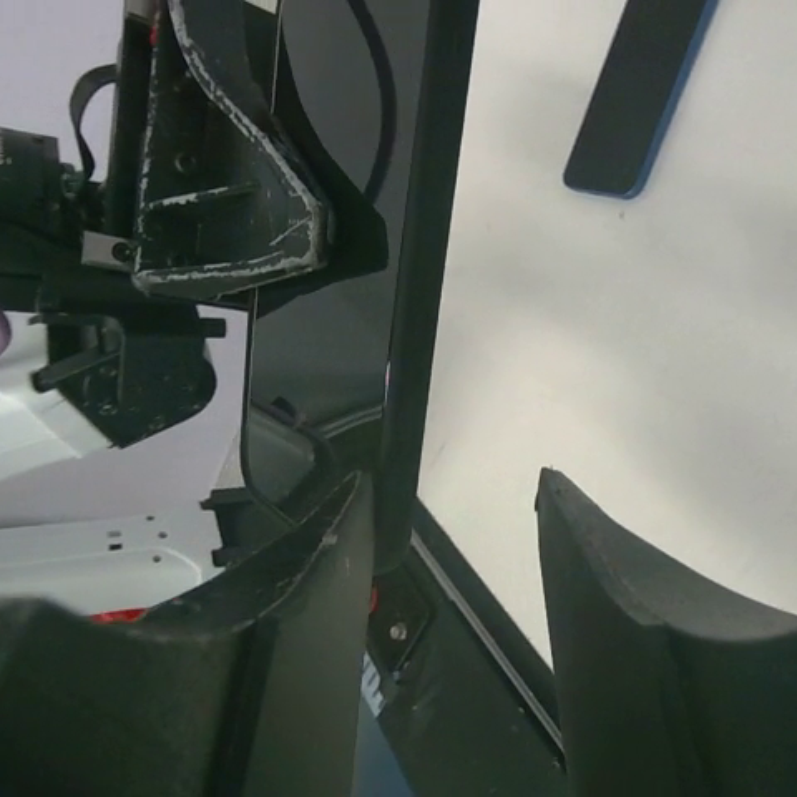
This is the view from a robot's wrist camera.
Q1. Side offset from my fingertips to the phone at x=658, y=37?
A1. Right: 12.7 centimeters

Q2. Along the approach direction, how far is the phone at x=658, y=37 past the fingertips?
A2. 37.3 centimeters

